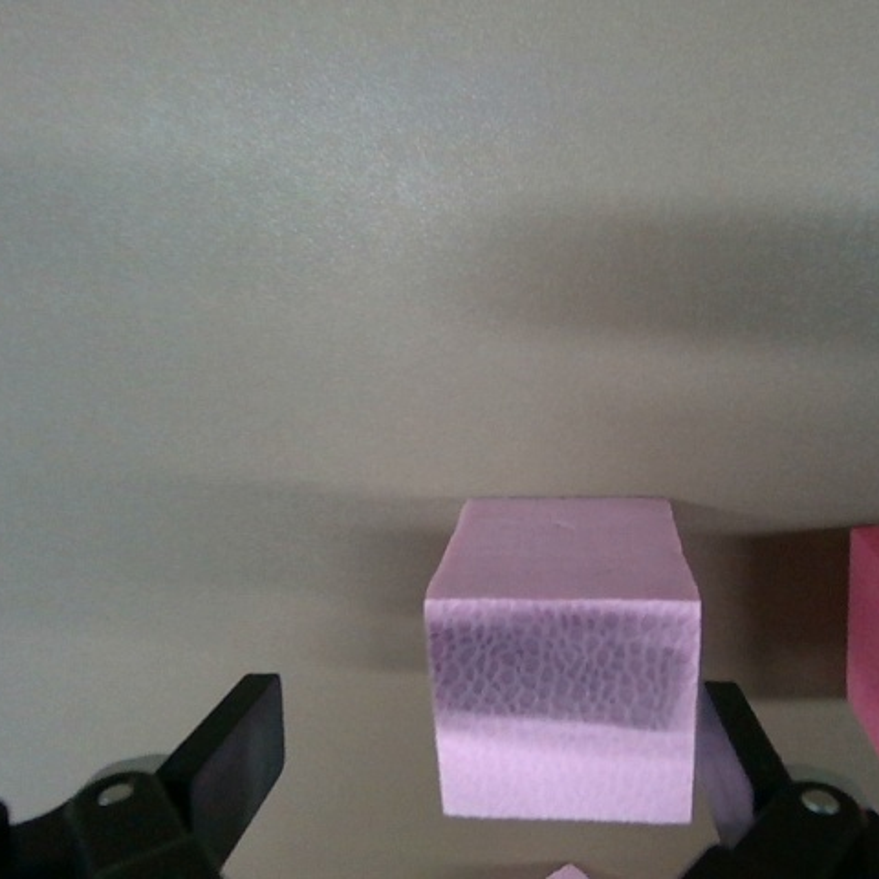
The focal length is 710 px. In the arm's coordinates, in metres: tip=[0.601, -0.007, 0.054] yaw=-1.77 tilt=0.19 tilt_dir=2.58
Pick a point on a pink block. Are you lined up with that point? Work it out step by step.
Pink block: at (566, 661)
Going straight down, the gripper lands at: (492, 715)
Offset right in the picture ≈ 0.018 m
Offset up in the picture ≈ 0.019 m
Picture right, in the arm's axes = (cos(yaw), sin(yaw)) = (cos(-1.77), sin(-1.77)) = (-0.198, -0.980)
Picture up, in the arm's axes = (-sin(yaw), cos(yaw)) = (0.980, -0.198)
Move = offset right · picture right + offset up · picture up = 0.018 · (-0.198, -0.980) + 0.019 · (0.980, -0.198) = (0.015, -0.021) m
Goal = tip + move = (0.601, -0.007) + (0.015, -0.021) = (0.616, -0.028) m
Distance to move = √(0.015² + (-0.021)²) = 0.026 m
Lined up (within 0.02 m)? 0.026 ≥ 0.02, so no
